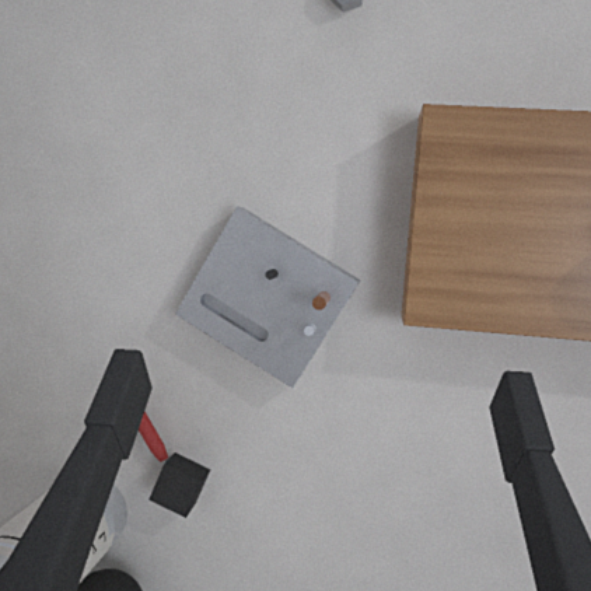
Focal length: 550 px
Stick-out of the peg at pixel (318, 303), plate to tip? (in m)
0.023 m

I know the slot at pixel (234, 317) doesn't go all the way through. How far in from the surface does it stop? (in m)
0.006 m

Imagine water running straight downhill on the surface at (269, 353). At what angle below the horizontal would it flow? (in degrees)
0 deg

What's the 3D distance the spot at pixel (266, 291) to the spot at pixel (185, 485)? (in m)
0.108 m

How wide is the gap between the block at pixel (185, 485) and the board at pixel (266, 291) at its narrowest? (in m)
0.066 m

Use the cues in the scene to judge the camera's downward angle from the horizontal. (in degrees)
79 deg

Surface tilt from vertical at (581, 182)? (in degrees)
90 deg

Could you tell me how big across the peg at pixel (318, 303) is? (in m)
0.006 m

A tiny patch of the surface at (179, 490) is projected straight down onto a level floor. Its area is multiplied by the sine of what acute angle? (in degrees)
90 deg

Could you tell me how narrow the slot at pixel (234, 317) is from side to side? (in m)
0.007 m

